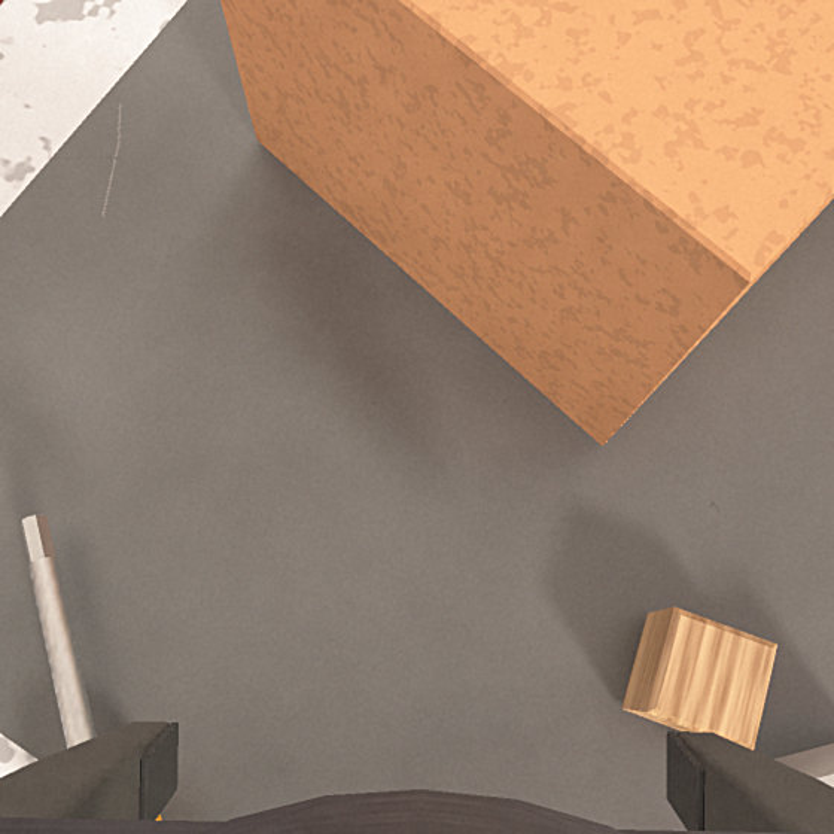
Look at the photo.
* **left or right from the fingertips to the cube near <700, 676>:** right
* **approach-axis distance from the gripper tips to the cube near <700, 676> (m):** 0.033
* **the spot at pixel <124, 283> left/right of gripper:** left
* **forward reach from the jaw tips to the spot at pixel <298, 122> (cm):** 5.9
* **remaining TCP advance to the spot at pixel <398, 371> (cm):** 7.2
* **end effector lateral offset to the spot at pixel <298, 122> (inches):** left by 1.2
